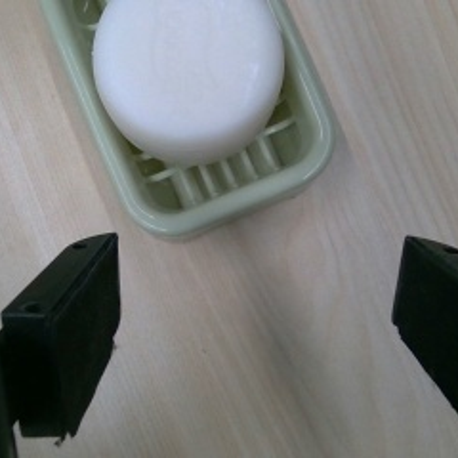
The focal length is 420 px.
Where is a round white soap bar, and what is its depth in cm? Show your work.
Pixel: (187, 52)
Endpoints: (96, 83), (281, 83)
Size in the image = 281 - 96 = 185 px
Physical size ≈ 6.1 cm
Distance = focal length × physical size / size in the image = 420 × 6.1 / 185 = 13.8 cm
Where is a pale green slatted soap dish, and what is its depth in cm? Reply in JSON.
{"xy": [247, 184], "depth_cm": 15.6}
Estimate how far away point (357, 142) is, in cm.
18.7
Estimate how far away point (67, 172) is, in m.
0.186
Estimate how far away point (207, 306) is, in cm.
18.4
